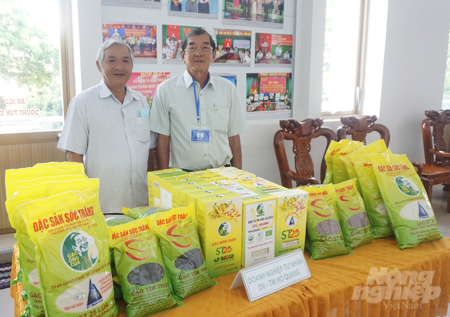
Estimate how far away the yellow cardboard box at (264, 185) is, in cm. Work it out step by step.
Opposite edges: (235, 180), (287, 189)
Physical size: about 20.7 cm
Size in pixels = sqrt((287 - 235)^2 + (189 - 180)^2) = 53 px
Focal length: about 340 px
Depth = focal length * physical size / size in pixels = 340 * 20.7 / 53 = 132.8 cm
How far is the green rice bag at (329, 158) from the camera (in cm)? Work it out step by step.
Opposite edges: (343, 139), (324, 184)
Physical size: about 24.4 cm
Size in pixels = sqrt((343 - 324)^2 + (184 - 139)^2) = 49 px
Depth = focal length * physical size / size in pixels = 340 * 24.4 / 49 = 169.3 cm
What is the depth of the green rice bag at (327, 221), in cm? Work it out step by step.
Opposite edges: (316, 185), (329, 257)
Physical size: about 29.0 cm
Size in pixels = sqrt((329 - 316)^2 + (257 - 185)^2) = 73 px
Depth = focal length * physical size / size in pixels = 340 * 29.0 / 73 = 135.1 cm
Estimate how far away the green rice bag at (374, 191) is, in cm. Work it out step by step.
Opposite edges: (361, 154), (384, 237)
Physical size: about 38.3 cm
Size in pixels = sqrt((384 - 361)^2 + (237 - 154)^2) = 86 px
Depth = focal length * physical size / size in pixels = 340 * 38.3 / 86 = 151.4 cm
